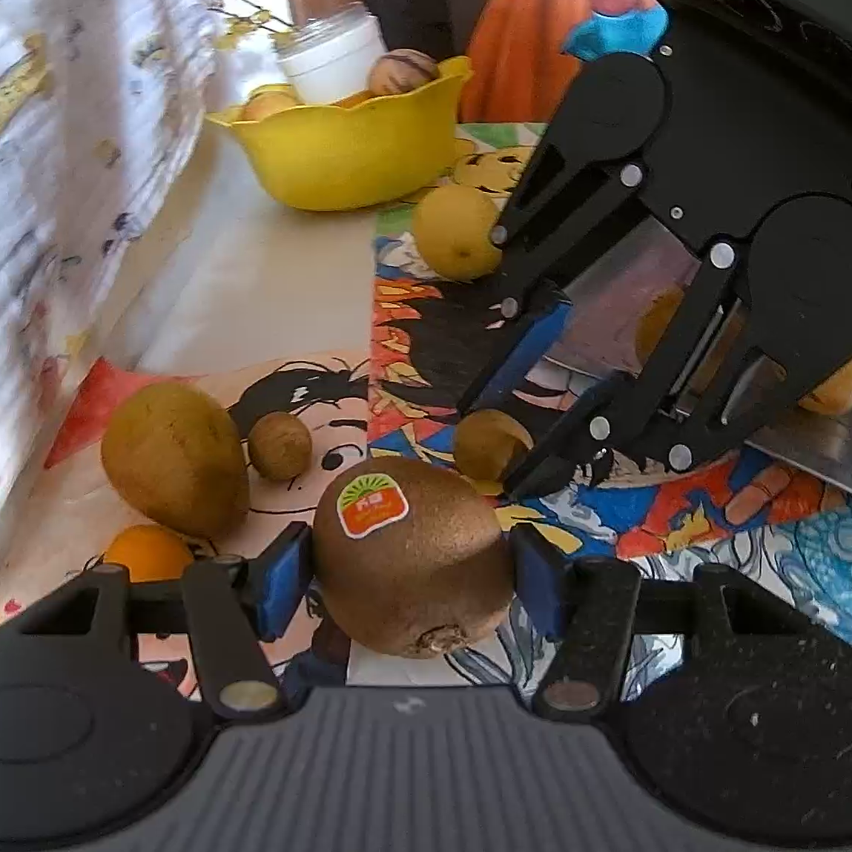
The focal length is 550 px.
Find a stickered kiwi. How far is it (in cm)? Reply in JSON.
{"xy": [415, 555], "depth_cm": 13.1}
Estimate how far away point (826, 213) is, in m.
0.10
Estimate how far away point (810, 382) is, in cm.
10.8
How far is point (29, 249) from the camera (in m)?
0.16
